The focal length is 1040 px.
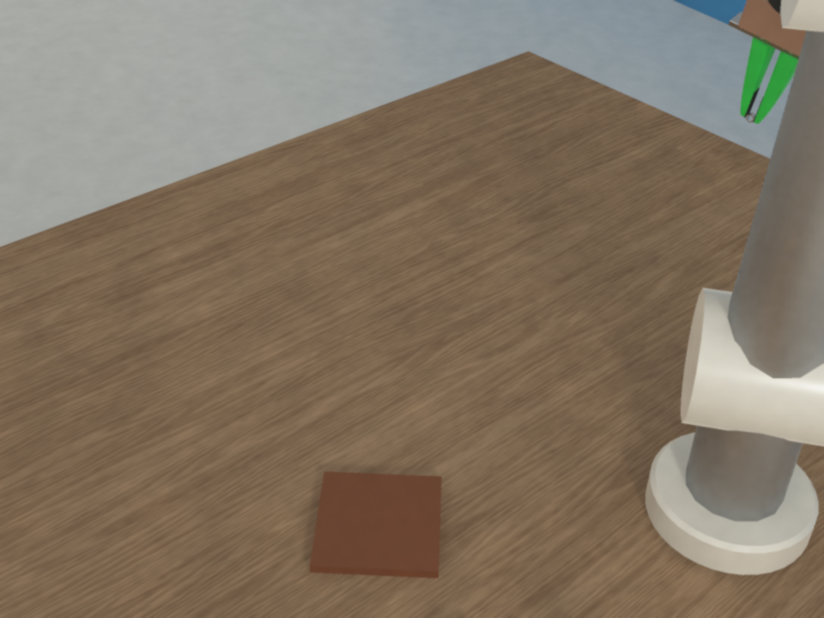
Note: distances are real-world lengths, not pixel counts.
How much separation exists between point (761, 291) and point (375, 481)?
1.241ft

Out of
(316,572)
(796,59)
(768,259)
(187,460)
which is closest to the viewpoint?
(768,259)

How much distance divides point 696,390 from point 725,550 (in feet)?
0.509

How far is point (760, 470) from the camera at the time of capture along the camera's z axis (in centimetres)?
81.6

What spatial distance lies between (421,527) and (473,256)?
1.383 feet

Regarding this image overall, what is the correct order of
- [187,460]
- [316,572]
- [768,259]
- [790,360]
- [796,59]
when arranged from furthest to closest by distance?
[796,59] → [187,460] → [316,572] → [790,360] → [768,259]

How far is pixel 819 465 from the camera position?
952mm

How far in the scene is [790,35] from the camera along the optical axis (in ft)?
3.477

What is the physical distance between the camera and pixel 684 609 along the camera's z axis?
2.705 feet

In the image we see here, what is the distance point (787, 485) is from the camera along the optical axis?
0.853 metres

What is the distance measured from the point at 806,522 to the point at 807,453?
0.126m

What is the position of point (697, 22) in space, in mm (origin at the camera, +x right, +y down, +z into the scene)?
(1055, -1058, 3845)

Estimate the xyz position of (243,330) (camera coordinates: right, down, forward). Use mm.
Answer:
(-178, 23, 1097)

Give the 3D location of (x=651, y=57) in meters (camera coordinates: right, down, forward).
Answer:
(0.829, -0.871, 3.595)

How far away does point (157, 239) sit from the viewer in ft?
4.041

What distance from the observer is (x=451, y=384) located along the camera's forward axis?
3.394ft

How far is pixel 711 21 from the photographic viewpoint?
3853 millimetres

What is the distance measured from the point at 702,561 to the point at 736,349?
20.1 cm

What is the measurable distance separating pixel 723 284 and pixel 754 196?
20.9 cm

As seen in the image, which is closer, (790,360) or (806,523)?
(790,360)

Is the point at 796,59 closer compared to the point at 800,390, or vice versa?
the point at 800,390

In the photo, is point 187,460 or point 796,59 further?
point 796,59

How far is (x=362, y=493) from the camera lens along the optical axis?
907mm
